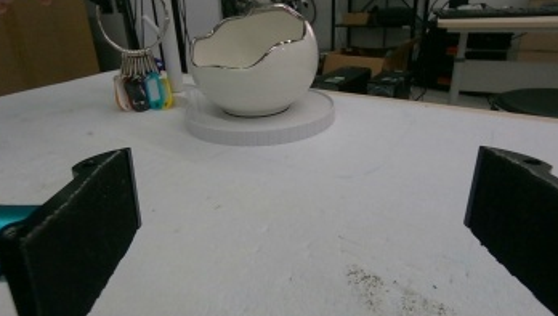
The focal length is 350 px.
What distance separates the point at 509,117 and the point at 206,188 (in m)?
0.317

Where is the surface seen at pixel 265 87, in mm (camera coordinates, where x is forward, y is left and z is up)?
(320, 13, 65)

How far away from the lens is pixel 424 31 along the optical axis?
2.511 meters

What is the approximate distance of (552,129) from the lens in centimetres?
33.2

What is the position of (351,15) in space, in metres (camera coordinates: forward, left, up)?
(2.924, -0.613, 1.205)

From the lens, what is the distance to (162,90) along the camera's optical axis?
439 mm

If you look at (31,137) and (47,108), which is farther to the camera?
(47,108)

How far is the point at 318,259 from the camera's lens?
0.188 meters

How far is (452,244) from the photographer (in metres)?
0.194

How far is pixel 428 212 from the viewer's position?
8.74 inches

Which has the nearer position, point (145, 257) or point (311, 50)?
point (145, 257)

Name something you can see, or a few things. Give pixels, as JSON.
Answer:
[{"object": "ring", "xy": [132, 15]}]

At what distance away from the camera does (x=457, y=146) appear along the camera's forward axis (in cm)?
30.7

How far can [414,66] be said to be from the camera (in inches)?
104.69

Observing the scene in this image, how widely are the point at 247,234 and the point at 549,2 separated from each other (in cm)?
252.7

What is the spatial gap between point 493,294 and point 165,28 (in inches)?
16.40

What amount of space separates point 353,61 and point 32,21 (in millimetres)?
1828

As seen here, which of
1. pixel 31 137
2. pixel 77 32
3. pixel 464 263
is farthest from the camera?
pixel 77 32
